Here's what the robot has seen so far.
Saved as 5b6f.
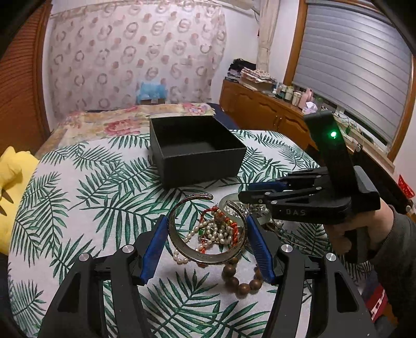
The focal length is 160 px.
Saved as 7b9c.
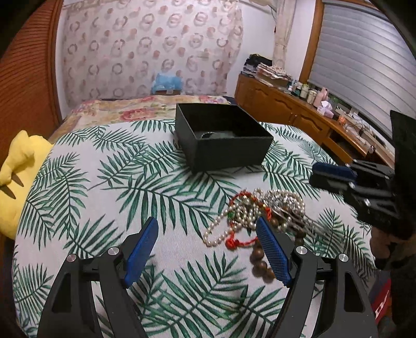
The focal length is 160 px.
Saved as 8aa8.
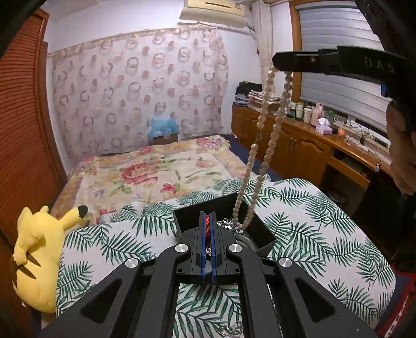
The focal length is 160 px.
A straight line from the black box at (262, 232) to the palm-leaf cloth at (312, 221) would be 16 centimetres long.
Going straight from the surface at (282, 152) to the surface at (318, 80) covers 98 centimetres.
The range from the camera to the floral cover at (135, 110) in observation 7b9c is 101 centimetres.
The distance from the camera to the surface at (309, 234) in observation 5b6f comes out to 20 centimetres.
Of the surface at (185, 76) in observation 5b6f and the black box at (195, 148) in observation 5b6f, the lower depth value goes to the black box at (195, 148) in observation 5b6f.
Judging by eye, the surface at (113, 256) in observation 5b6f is 6 centimetres from the camera.
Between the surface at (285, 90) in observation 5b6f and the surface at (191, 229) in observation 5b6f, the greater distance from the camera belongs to the surface at (285, 90) in observation 5b6f.
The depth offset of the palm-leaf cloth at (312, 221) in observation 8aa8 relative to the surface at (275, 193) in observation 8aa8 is -9 centimetres.
